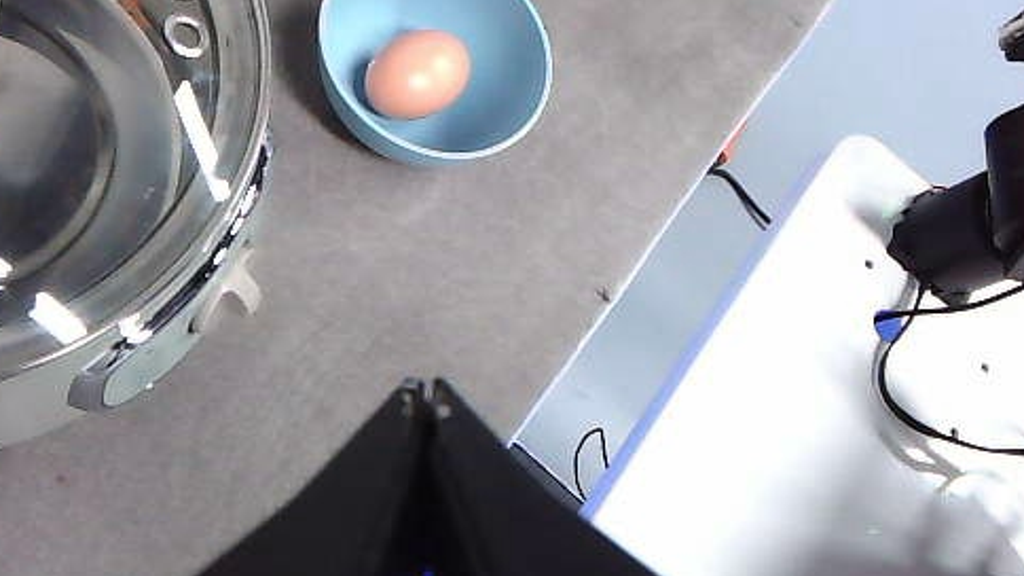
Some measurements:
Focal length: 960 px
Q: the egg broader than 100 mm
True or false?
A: false
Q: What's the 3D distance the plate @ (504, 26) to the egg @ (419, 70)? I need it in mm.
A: 55 mm
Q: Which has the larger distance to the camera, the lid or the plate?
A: the plate
